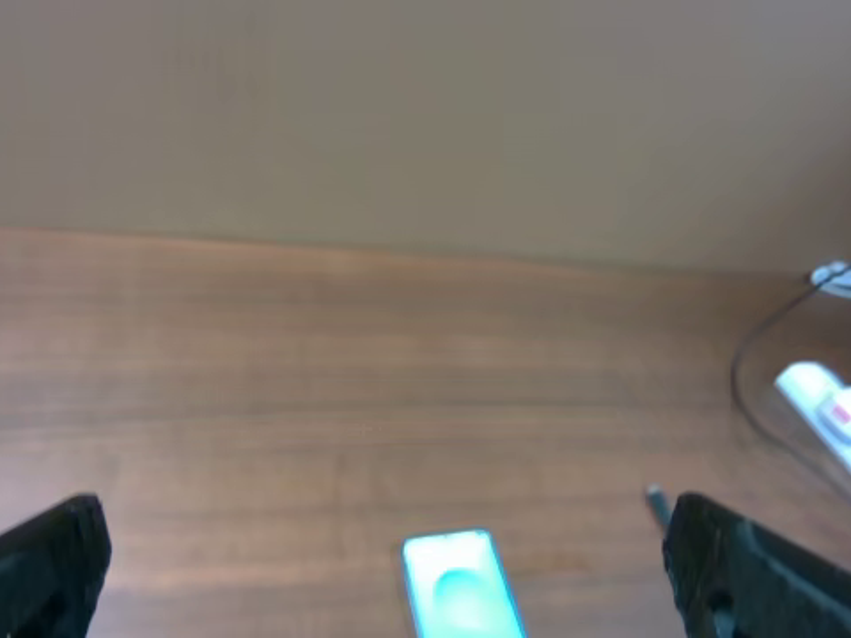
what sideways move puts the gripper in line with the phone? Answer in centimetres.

right 5.0 cm

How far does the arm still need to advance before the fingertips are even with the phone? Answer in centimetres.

roughly 19.8 cm

